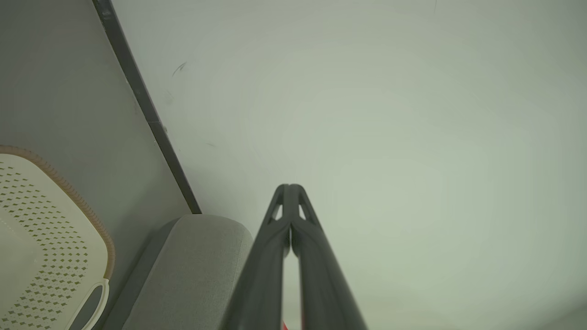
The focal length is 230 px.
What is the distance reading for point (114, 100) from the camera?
2.077 feet

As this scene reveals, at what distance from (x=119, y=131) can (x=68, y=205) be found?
363mm

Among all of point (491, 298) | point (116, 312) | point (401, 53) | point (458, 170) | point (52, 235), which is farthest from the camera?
point (491, 298)

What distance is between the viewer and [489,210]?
0.96 meters

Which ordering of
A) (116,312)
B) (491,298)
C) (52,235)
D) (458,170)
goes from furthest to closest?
(491,298)
(458,170)
(116,312)
(52,235)

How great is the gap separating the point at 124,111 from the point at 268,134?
450mm

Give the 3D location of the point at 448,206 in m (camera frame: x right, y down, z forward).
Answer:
(0.661, 0.201, 0.948)

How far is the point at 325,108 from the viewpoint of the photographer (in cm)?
73.3

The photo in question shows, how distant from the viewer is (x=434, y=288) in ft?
4.40

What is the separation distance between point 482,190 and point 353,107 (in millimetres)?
671

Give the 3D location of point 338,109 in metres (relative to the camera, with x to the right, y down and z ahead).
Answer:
(0.147, -0.161, 0.733)

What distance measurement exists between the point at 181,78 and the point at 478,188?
1.17 metres

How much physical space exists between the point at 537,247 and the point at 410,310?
0.87 meters

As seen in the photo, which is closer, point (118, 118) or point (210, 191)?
point (118, 118)

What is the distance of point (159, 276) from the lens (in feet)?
1.85

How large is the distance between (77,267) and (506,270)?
6.085 feet

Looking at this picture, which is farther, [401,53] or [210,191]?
[210,191]

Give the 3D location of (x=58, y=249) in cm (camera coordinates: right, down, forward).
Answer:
(-43.3, 16.7, 38.7)

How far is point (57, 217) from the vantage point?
1.183 feet

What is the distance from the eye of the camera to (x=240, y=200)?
98.1 centimetres

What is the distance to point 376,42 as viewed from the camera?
0.62 m

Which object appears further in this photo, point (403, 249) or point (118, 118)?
point (403, 249)

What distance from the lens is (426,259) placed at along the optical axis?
1.17 metres
